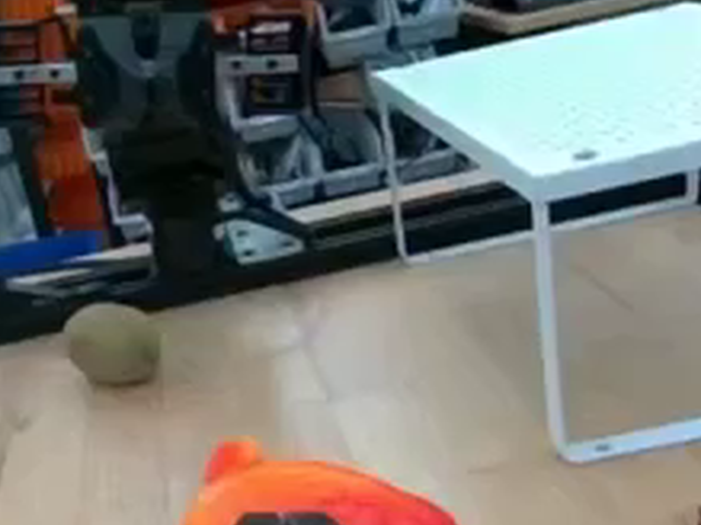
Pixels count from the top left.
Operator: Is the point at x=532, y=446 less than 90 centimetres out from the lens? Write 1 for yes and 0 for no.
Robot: 1
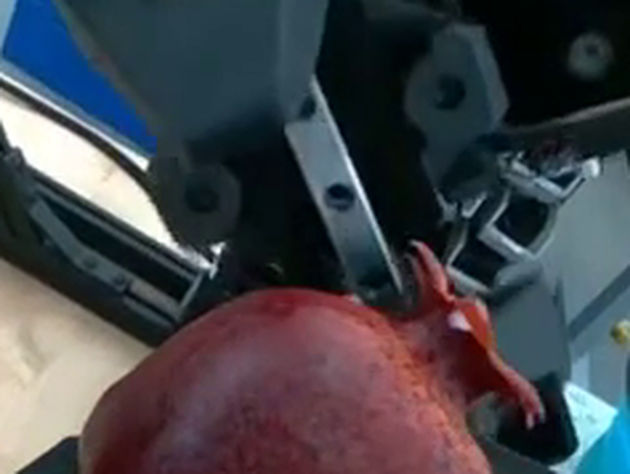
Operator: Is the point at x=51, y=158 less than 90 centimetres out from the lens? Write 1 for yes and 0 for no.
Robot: 1
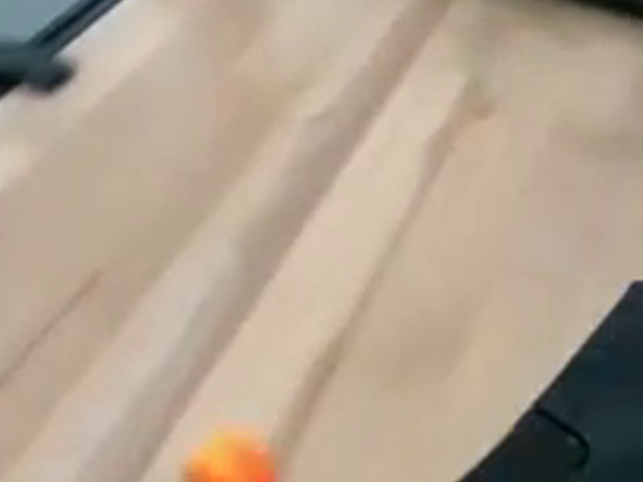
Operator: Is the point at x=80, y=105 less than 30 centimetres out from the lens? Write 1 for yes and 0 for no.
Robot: 0
